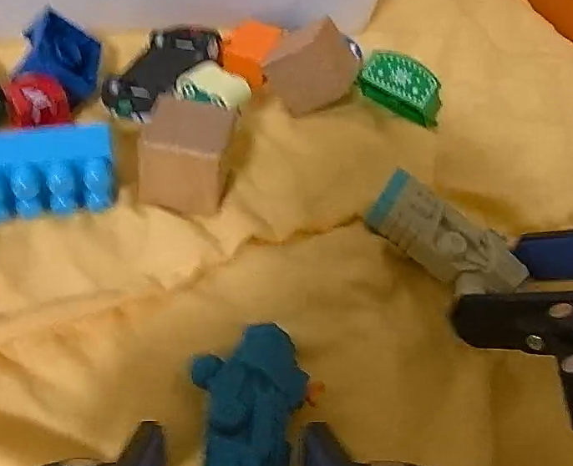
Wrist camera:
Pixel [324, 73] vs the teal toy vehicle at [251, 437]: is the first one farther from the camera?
yes

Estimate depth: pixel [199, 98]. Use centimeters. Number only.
23.1

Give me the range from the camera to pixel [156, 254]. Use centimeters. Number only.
20.4

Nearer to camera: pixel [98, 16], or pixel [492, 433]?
pixel [492, 433]

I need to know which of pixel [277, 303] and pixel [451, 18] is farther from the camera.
pixel [451, 18]

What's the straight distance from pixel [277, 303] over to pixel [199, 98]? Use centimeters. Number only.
8.5

